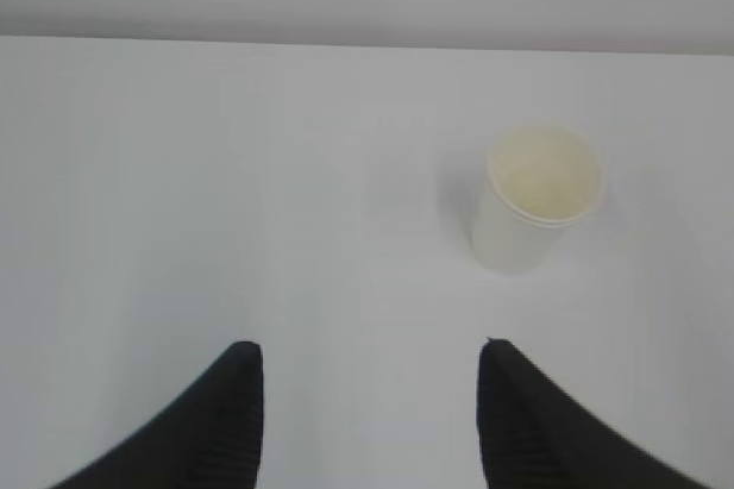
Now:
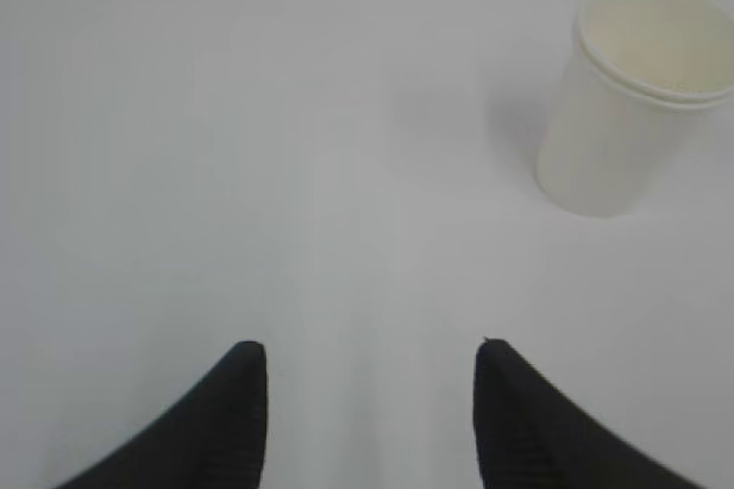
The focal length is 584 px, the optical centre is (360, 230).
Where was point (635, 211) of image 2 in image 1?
[541, 265]
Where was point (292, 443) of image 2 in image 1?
[304, 429]
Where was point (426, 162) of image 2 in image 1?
[396, 227]
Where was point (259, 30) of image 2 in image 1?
[274, 114]
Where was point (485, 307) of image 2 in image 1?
[431, 337]
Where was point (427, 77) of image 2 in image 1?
[400, 155]
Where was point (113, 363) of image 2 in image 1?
[189, 377]
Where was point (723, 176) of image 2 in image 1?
[607, 237]
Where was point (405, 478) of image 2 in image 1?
[374, 451]
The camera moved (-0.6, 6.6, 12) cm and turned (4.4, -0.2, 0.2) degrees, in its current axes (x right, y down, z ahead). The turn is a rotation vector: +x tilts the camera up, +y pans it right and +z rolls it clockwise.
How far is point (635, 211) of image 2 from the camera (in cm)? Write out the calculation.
In image 1: (541, 265)
Lens distortion: small
Without the rotation = (541, 265) rotated by (-4.4, 0.2, -0.2) degrees = (545, 310)
Parallax in y = 310 - 211 = 99 px
Pixels from centre = 310 - 230 = 80 px
Depth = (focal length * move down - pixels from centre * move ahead) / parallax = (584 * 6.6 - 80 * 12) / 99 = (3854.4 - 960) / 99 = 2894.4 / 99 = 29.2 cm
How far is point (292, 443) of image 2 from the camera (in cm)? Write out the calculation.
In image 1: (304, 429)
Lens distortion: small
Without the rotation = (304, 429) rotated by (-4.4, 0.2, -0.2) degrees = (305, 481)
Parallax in y = 481 - 443 = 38 px
Pixels from centre = 481 - 230 = 251 px
Depth = (focal length * move down - pixels from centre * move ahead) / parallax = (584 * 6.6 - 251 * 12) / 38 = (3854.4 - 3012) / 38 = 842.4 / 38 = 22.2 cm
